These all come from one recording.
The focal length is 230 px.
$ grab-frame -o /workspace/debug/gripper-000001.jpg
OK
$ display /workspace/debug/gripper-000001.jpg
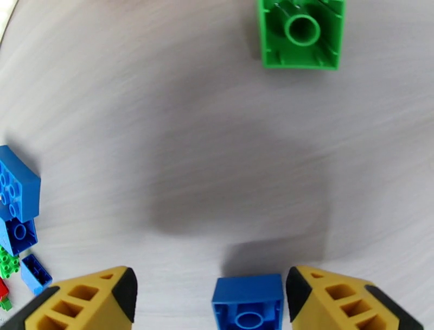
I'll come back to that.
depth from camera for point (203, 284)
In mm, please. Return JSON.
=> {"answer_mm": 108}
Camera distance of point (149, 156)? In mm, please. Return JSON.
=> {"answer_mm": 102}
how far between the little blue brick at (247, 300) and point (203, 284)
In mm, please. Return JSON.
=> {"answer_mm": 33}
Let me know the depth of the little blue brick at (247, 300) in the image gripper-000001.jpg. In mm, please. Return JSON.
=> {"answer_mm": 83}
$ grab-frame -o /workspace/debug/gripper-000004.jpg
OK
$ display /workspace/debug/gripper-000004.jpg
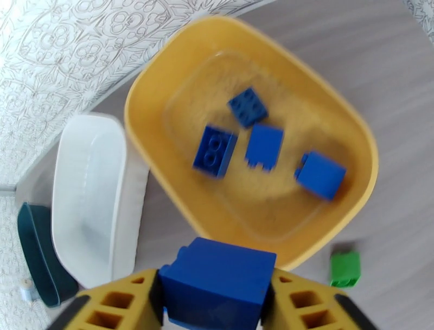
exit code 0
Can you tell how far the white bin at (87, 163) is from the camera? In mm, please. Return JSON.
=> {"answer_mm": 340}
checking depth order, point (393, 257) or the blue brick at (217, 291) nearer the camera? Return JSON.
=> {"answer": "blue brick at (217, 291)"}
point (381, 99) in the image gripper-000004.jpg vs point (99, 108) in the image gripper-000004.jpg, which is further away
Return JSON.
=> {"answer": "point (99, 108) in the image gripper-000004.jpg"}
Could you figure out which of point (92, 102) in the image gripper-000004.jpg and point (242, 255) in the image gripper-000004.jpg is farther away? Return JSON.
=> {"answer": "point (92, 102) in the image gripper-000004.jpg"}
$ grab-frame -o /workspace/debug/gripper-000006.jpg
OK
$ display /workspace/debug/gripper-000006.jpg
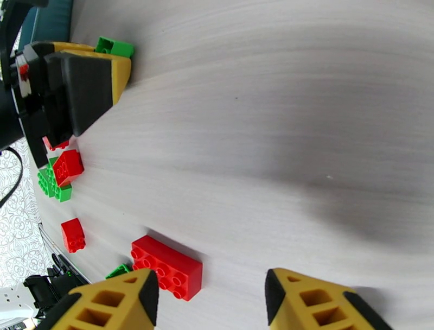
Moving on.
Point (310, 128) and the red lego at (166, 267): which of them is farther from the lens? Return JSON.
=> {"answer": "red lego at (166, 267)"}
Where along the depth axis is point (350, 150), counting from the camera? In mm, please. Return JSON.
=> {"answer_mm": 98}
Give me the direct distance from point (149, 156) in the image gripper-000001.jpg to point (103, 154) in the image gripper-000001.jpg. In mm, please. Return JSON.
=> {"answer_mm": 28}
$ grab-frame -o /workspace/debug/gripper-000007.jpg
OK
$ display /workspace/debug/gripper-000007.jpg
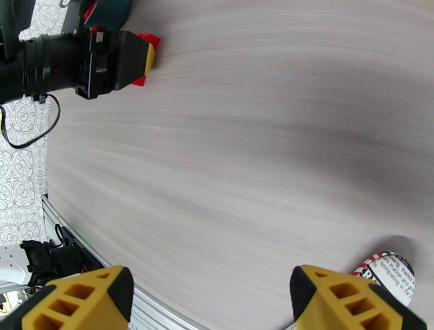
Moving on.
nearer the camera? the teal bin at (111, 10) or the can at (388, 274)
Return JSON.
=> {"answer": "can"}
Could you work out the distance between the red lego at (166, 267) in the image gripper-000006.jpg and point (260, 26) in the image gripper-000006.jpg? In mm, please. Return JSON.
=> {"answer_mm": 175}
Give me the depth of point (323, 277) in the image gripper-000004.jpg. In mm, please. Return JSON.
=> {"answer_mm": 206}
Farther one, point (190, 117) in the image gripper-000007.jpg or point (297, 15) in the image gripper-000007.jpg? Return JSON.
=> {"answer": "point (190, 117) in the image gripper-000007.jpg"}
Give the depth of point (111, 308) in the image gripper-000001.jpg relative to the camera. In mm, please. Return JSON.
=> {"answer_mm": 63}
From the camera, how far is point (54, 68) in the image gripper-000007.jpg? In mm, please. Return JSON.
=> {"answer_mm": 139}
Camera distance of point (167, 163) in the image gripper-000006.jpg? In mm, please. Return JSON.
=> {"answer_mm": 163}
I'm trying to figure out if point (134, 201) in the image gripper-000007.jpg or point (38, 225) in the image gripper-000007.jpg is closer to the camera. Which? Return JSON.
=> {"answer": "point (134, 201) in the image gripper-000007.jpg"}
